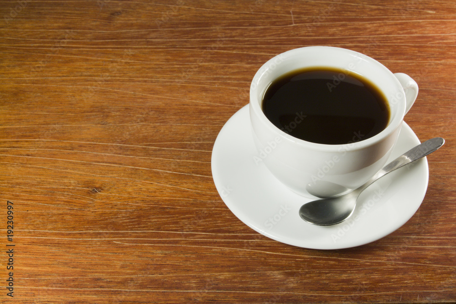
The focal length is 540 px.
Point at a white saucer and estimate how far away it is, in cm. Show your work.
Location: (286, 203)
Opposite edges: (213, 177), (416, 210)
Span in pixels = sqrt((416 - 213)**2 + (210 - 177)**2) = 206 px
Real span ~ 14.2 cm
Depth = focal length * real span / span in pixels = 540 * 14.2 / 206 = 37.2 cm
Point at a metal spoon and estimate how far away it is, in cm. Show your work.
Location: (348, 200)
Opposite edges: (308, 222), (443, 138)
Span in pixels = sqrt((443 - 308)**2 + (222 - 138)**2) = 159 px
Real span ~ 10.8 cm
Depth = focal length * real span / span in pixels = 540 * 10.8 / 159 = 36.7 cm
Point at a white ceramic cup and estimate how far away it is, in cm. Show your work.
Location: (318, 157)
Opposite edges: (271, 171), (403, 74)
Span in pixels = sqrt((403 - 271)**2 + (171 - 74)**2) = 164 px
Real span ~ 10.8 cm
Depth = focal length * real span / span in pixels = 540 * 10.8 / 164 = 35.6 cm
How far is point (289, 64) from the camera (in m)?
0.389
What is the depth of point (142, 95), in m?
0.478
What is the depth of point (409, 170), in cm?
38.5
